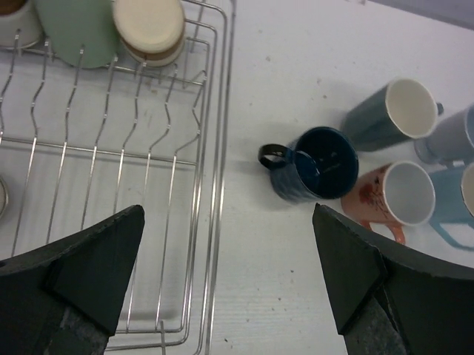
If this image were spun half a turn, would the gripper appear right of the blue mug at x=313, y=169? yes
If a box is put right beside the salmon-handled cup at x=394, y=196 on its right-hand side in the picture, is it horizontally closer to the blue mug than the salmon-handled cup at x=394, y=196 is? no
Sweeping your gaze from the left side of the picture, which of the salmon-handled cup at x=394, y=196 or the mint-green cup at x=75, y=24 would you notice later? the salmon-handled cup
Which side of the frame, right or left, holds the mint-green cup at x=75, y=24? left
